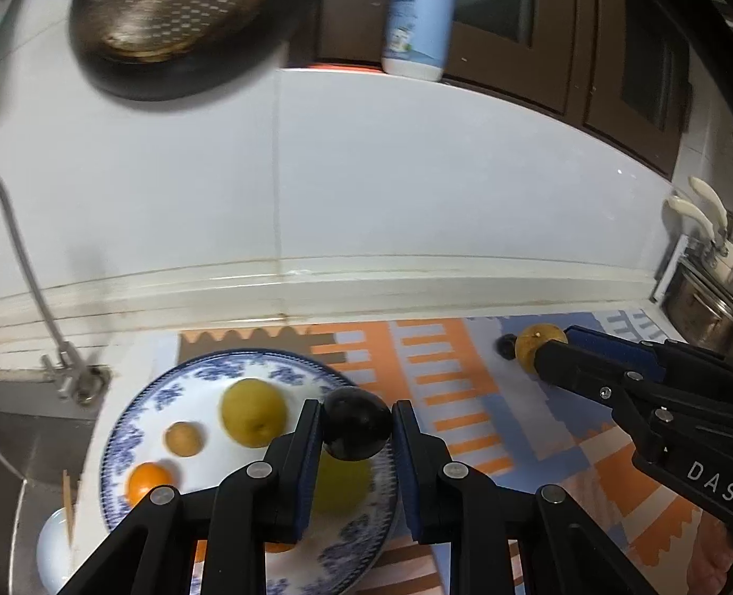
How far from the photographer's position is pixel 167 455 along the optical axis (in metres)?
0.18

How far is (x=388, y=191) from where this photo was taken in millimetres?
302

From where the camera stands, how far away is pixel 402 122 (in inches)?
10.43

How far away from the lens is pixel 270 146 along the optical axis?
0.25 meters

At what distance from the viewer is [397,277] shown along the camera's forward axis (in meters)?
0.35

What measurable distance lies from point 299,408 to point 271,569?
125 mm

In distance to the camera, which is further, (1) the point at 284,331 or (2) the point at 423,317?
(2) the point at 423,317

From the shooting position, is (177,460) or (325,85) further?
(325,85)

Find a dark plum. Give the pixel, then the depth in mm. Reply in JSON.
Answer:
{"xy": [356, 431], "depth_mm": 107}

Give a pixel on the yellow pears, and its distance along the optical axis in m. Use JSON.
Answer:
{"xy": [253, 411], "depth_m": 0.193}

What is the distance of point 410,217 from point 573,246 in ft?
0.85

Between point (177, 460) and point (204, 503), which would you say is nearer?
point (204, 503)

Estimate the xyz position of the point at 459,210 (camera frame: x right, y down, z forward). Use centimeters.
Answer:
(9.8, -9.3, 33.0)

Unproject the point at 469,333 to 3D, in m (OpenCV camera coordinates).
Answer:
(0.111, 0.038, 0.341)

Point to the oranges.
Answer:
(148, 482)

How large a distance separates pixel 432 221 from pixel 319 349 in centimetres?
17.4

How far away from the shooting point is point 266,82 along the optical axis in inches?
8.59

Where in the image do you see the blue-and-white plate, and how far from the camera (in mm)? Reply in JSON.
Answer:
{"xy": [148, 417], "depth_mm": 203}

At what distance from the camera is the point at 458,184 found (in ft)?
1.02

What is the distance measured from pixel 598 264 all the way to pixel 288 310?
1.540ft

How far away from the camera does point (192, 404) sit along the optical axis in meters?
0.23
